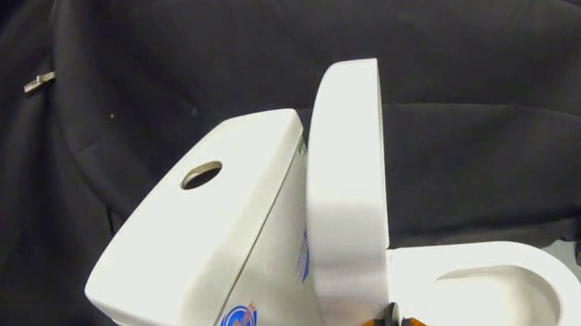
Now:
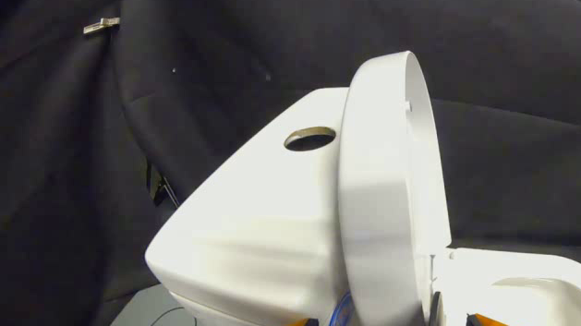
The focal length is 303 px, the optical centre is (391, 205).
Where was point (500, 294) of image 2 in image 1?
[453, 287]
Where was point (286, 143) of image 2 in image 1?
[184, 183]
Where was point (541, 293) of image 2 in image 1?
[496, 281]
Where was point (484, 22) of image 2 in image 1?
[390, 20]
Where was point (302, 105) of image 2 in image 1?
[209, 140]
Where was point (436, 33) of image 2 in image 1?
[345, 40]
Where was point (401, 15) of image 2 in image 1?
[306, 28]
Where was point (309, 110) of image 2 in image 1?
[212, 145]
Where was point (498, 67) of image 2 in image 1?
[412, 62]
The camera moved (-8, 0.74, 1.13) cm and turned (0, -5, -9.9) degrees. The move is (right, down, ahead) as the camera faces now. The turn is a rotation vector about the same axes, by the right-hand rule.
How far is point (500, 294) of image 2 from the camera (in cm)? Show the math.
Same point in image 1: (453, 287)
Lens distortion: too large to triangulate
Depth ≈ 57.9 cm
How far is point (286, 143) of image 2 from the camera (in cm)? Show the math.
Same point in image 1: (184, 183)
Lens distortion: too large to triangulate
Depth ≈ 26.8 cm
